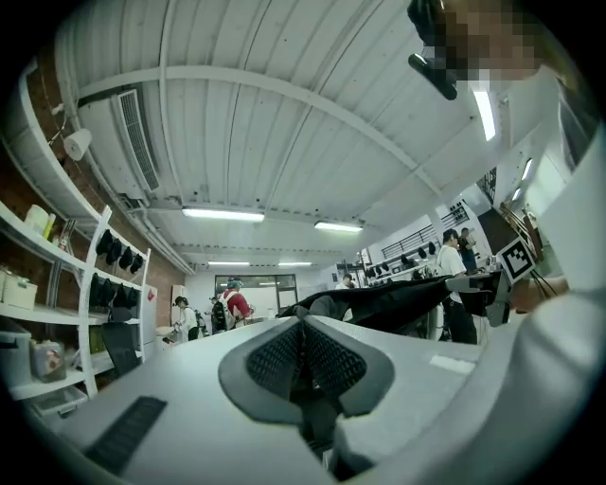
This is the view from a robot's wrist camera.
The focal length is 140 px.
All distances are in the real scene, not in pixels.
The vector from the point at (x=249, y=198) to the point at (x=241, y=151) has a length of 0.89 meters.
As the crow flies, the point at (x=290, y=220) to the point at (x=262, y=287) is 3.74 meters.
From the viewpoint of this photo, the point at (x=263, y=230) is 3.37 meters away.
